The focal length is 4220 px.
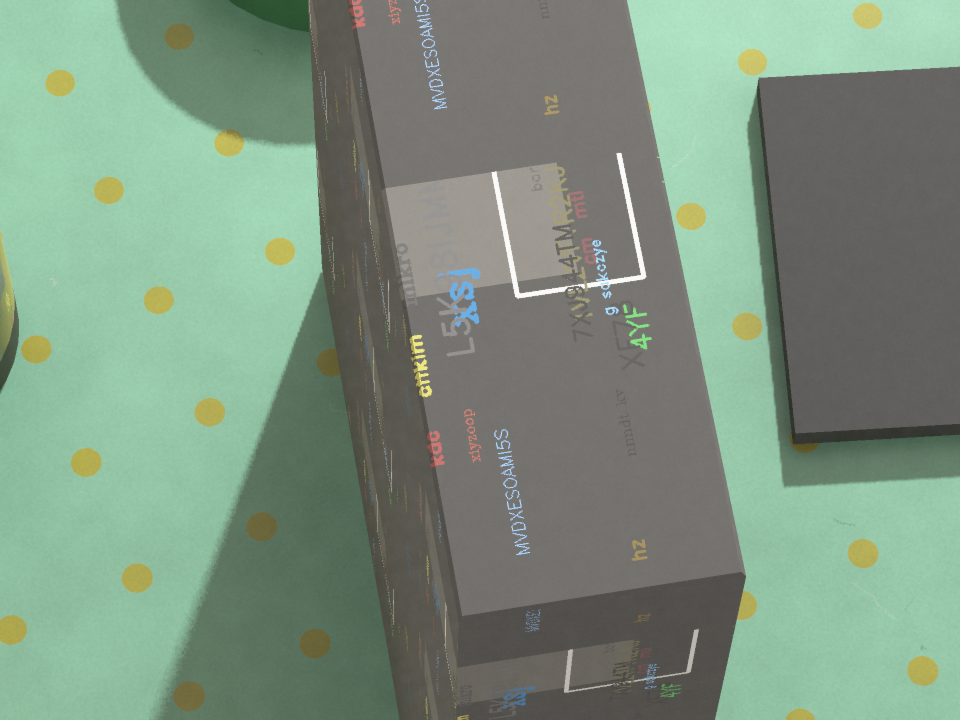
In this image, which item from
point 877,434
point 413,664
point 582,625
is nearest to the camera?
point 582,625

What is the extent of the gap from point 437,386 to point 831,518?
323 millimetres

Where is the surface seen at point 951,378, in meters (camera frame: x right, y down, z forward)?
(0.124, 0.005, 1.109)

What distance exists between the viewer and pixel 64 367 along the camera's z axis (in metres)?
1.115

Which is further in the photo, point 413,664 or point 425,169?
point 413,664

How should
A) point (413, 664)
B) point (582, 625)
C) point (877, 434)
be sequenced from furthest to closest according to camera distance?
point (877, 434) > point (413, 664) > point (582, 625)

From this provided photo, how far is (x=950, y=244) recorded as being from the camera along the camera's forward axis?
1124mm

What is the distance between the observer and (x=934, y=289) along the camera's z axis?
3.670 ft

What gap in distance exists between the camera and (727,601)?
2.612ft

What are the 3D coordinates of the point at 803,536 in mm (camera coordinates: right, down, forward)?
(84, 46, 1100)

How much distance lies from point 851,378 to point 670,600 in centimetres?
32.7

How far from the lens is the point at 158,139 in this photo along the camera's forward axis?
1.141m

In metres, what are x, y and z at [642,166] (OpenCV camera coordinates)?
(0.031, -0.037, 0.815)

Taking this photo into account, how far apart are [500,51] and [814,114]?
0.325m

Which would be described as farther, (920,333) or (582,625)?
(920,333)

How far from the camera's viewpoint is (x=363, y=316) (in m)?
0.952

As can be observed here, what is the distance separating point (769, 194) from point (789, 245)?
17mm

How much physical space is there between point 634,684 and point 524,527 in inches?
2.45

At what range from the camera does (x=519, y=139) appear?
2.680ft

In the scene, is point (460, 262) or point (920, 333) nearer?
point (460, 262)

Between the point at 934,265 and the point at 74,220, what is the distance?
0.230 m

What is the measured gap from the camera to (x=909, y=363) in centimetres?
111.0

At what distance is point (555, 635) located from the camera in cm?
79.7
